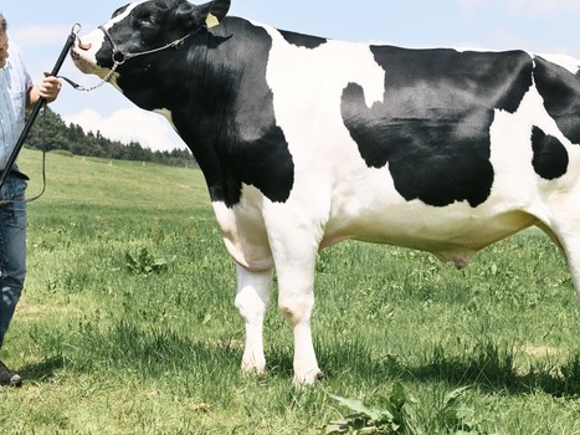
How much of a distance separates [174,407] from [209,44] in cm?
246

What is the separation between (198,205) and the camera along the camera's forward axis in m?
47.5

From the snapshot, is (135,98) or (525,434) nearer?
(525,434)

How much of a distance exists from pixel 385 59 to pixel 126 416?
2.87m

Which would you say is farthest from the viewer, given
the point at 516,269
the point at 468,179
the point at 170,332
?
the point at 516,269

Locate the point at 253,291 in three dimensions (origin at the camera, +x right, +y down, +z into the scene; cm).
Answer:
(-26, 52, 654)

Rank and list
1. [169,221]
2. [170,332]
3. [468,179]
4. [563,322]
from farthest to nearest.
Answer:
[169,221] → [563,322] → [170,332] → [468,179]

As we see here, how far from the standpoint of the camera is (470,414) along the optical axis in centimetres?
507

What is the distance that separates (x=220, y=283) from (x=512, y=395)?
4.40 metres

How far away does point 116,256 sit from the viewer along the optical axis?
1231cm

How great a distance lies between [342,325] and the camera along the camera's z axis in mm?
8712

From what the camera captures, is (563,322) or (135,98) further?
(563,322)

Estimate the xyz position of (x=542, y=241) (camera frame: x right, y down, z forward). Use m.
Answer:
(4.41, 0.42, 16.31)

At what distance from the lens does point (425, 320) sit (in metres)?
9.21

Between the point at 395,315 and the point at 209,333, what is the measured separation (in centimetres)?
202

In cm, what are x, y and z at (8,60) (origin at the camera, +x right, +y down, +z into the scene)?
(-204, -114, 659)

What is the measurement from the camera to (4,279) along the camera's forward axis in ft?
22.0

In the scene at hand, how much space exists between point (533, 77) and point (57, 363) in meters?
4.09

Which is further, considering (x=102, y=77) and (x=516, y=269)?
(x=516, y=269)

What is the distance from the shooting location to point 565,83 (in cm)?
603

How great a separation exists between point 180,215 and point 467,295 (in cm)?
2563

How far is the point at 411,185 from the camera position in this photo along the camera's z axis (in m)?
5.97

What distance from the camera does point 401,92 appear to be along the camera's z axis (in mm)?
6016
